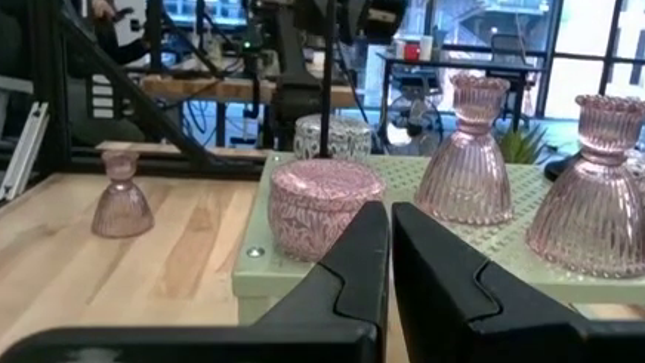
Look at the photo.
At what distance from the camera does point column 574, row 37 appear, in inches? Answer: Along the camera's viewing axis, point column 574, row 37 is 158.0 in out.
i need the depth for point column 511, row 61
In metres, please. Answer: From where the picture was taken, point column 511, row 61 is about 4.003 m away.
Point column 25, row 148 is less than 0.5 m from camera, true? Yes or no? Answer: no
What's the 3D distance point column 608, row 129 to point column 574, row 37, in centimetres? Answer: The straight-line distance between point column 608, row 129 and point column 574, row 37 is 446.5 cm.
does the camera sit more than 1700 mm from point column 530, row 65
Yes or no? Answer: yes
